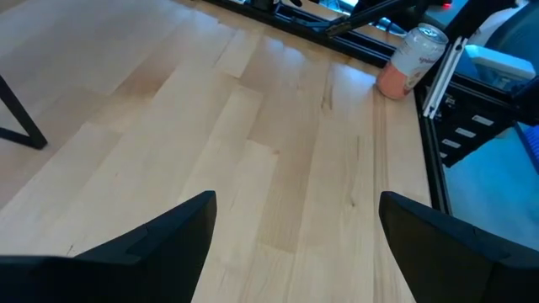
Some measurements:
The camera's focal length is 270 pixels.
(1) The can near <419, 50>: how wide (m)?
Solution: Best guess: 0.063m.
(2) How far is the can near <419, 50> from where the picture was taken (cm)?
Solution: Roughly 43.6cm.
